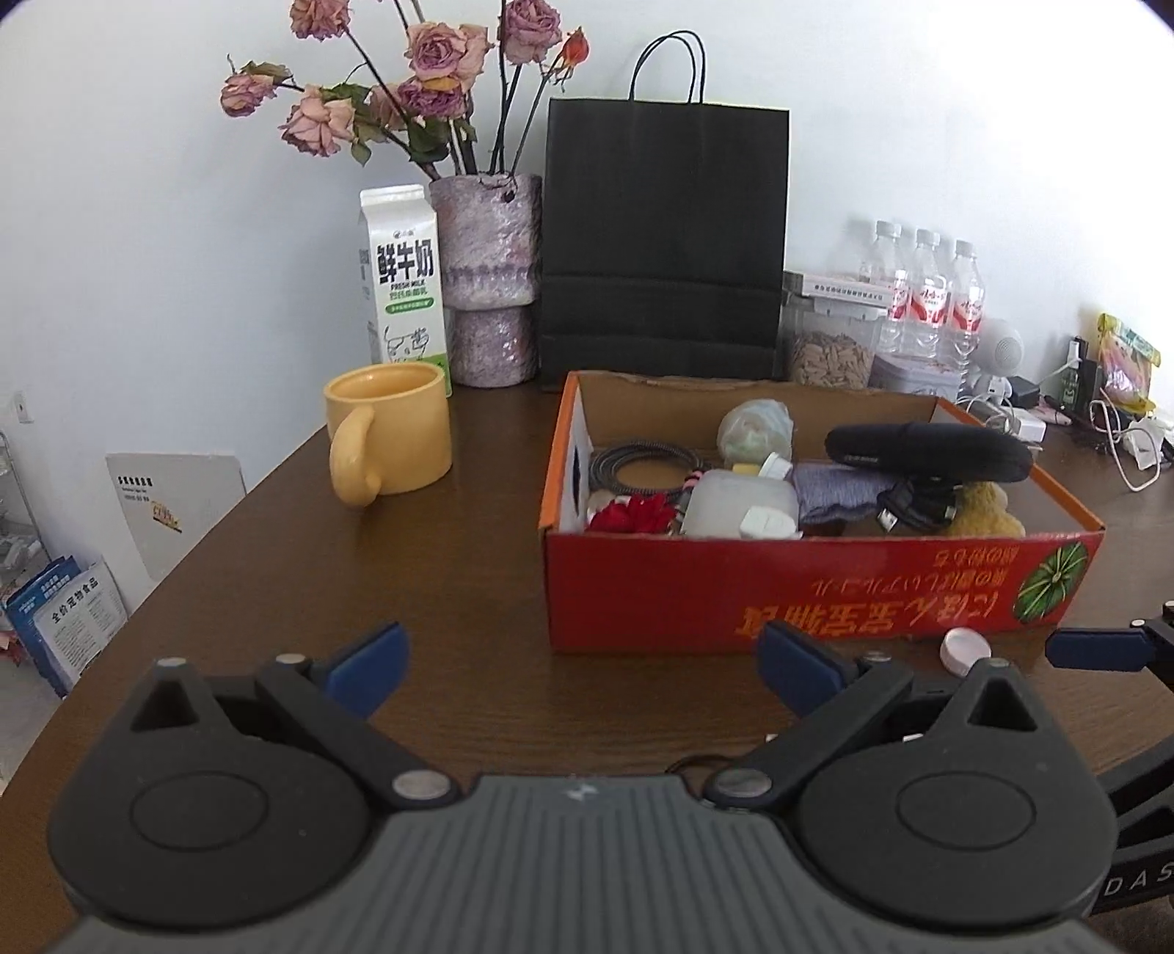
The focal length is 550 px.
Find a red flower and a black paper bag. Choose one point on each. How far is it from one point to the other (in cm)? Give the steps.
Red flower: pixel (632, 514), depth ≈ 27.1 cm
Black paper bag: pixel (664, 243), depth ≈ 51.5 cm
Offset in the image plane ≈ 27.0 cm
Depth offset = 51.5 - 27.1 = 24.4 cm
Total distance = √(offset in the image plane² + depth offset²) = √(27.0² + 24.4²) = 36.4 cm
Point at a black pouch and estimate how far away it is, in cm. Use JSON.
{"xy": [930, 452], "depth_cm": 26.5}
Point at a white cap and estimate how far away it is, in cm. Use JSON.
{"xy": [963, 652], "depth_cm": 22.3}
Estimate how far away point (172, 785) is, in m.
0.046
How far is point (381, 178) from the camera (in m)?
0.583
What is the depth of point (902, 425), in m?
0.286
